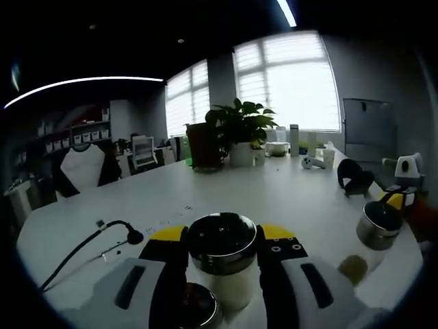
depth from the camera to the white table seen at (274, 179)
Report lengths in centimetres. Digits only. 53.6
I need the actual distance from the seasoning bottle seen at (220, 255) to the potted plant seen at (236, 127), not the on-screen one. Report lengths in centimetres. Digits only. 70.5
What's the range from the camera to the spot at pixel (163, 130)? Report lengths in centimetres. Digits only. 399.9
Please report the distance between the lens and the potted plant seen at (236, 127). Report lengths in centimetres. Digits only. 73.3
